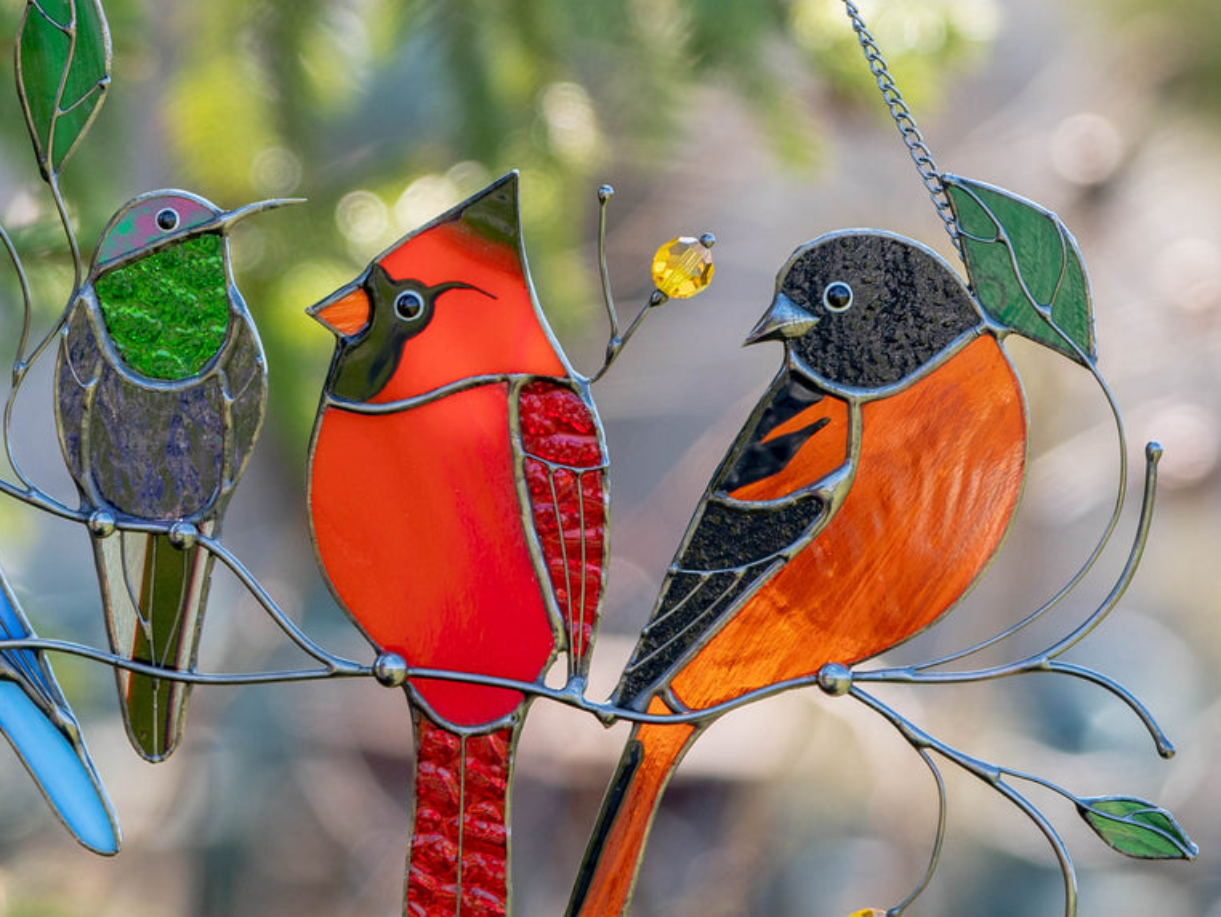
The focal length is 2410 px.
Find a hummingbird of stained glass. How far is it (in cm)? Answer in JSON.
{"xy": [159, 430], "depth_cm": 39.0}
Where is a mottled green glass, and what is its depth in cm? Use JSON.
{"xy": [167, 308], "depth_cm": 38.9}
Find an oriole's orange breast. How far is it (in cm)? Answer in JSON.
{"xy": [886, 533], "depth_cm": 38.4}
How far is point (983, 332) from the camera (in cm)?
37.9
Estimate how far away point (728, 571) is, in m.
0.384
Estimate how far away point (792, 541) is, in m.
0.383
